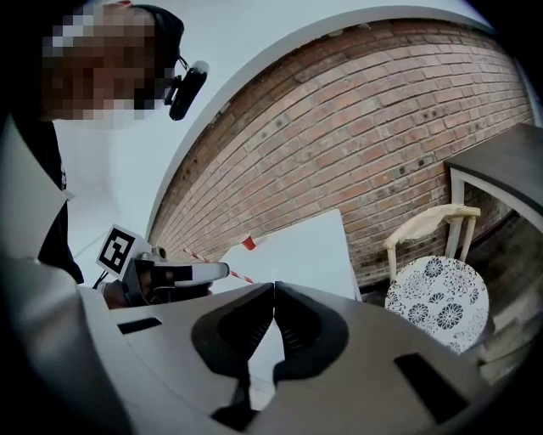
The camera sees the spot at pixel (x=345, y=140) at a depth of 44.1 cm.
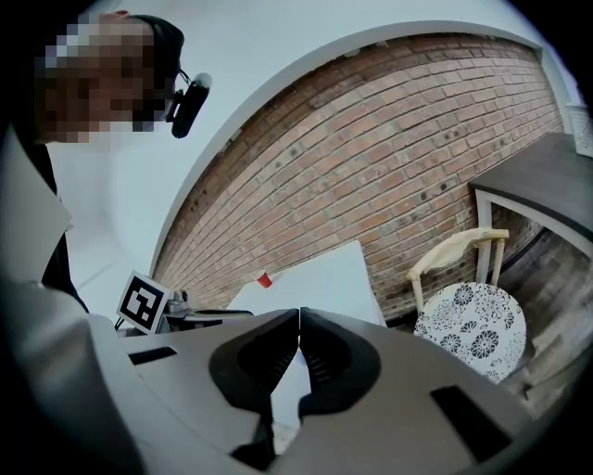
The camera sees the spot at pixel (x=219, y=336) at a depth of 5.9 cm.
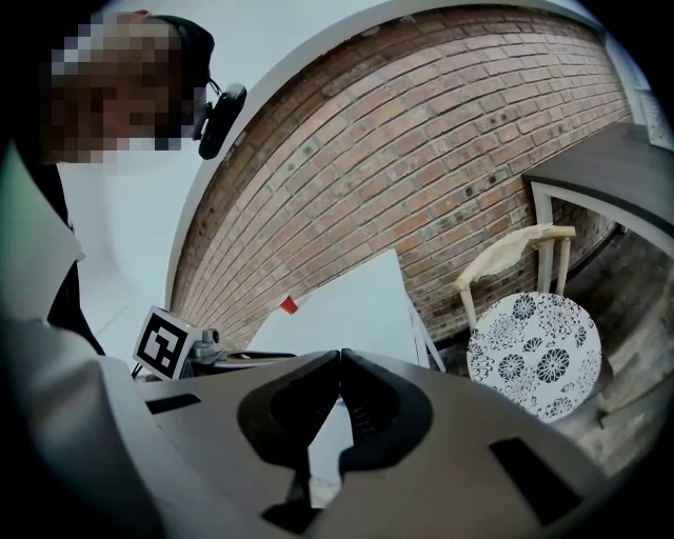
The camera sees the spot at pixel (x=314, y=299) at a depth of 69.1 cm.
